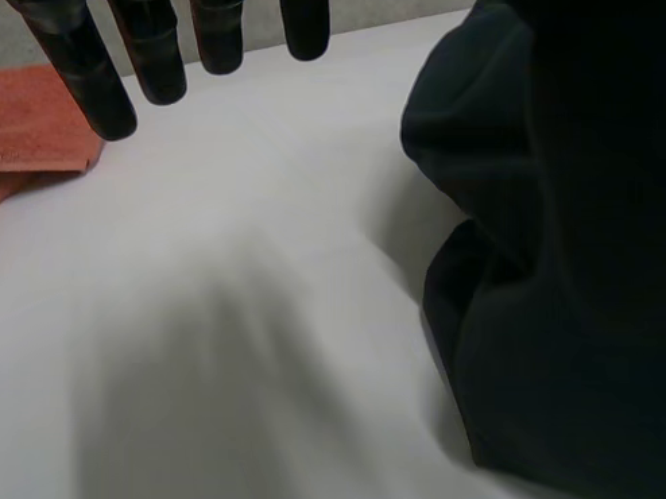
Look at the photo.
Of point (185,287) and point (388,190), is the latter farther from the camera? True or false? -> true
From this vantage point, how far off is point (11,433), in cm? Round it. Answer in a sentence. -> It's roughly 19 centimeters from the lens.
Taking depth into account, what's the distance between point (185,287) and point (4,382), in cm? Round it. Tell me briefly. -> Estimated: 9 centimeters.
From where the camera stands, is point (4,382) or point (108,476) closer? Answer in a sentence. -> Point (108,476) is the nearer one.
